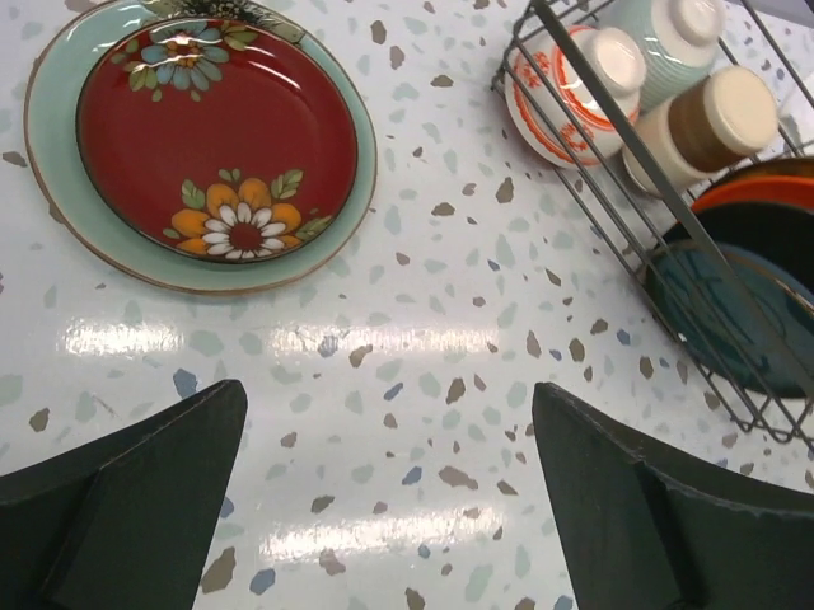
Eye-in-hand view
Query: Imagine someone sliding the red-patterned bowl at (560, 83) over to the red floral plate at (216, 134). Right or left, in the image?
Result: left
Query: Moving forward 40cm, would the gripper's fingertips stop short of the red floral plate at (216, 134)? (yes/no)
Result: no
